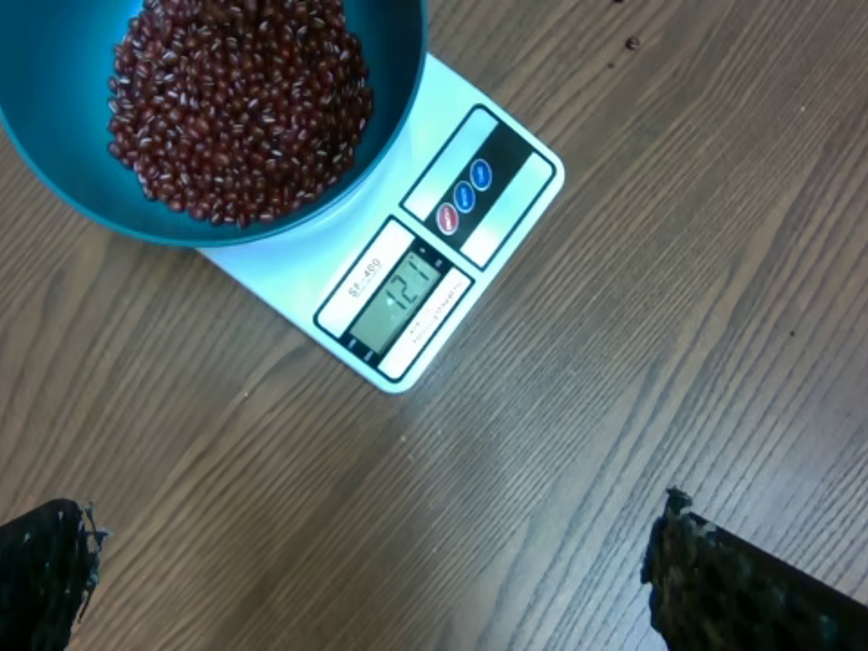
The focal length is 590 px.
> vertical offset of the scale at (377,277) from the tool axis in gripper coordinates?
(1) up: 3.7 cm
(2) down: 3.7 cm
(2) down: 3.7 cm
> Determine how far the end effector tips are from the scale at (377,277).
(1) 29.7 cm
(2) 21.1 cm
(2) 21.1 cm
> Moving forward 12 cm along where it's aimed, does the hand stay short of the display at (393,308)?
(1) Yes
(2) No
(1) Yes
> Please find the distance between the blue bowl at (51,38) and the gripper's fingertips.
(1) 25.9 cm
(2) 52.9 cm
(1) 25.9 cm
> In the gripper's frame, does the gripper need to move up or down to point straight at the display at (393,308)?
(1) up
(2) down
(2) down
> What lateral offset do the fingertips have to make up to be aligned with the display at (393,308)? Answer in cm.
right: 0.9 cm
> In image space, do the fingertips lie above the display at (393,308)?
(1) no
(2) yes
(1) no
